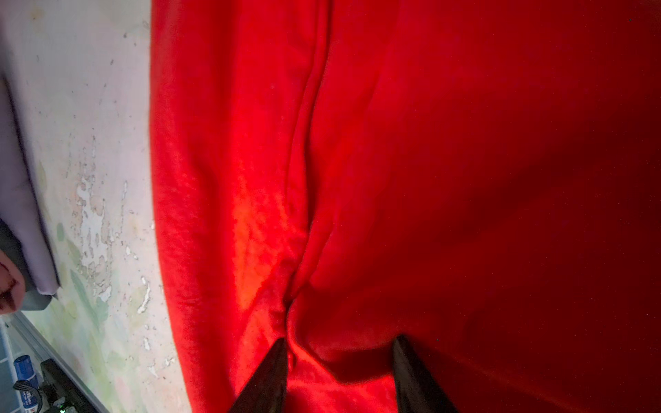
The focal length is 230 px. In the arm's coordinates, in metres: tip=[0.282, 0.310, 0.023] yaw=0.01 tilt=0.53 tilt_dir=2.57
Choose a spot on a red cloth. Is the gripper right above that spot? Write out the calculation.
Red cloth: pixel (407, 159)
Spot straight below the gripper: (334, 345)
Offset right in the image ~ 0.024 m
Offset up in the image ~ 0.069 m
Image right, in the arm's axes = (cos(yaw), sin(yaw)) = (cos(0.01), sin(0.01)) = (1.000, 0.010)
Image up, in the arm's axes = (-sin(yaw), cos(yaw)) = (-0.010, 1.000)
Move = offset right * image right + offset up * image up = 0.024 * (1.000, 0.010) + 0.069 * (-0.010, 1.000) = (0.023, 0.069) m
Target = tip + move = (0.282, 0.310) + (0.023, 0.069) = (0.305, 0.379) m
Length of the move = sqrt(0.023**2 + 0.069**2) = 0.073 m
Lined up (within 0.02 m)? 0.073 >= 0.02, so no
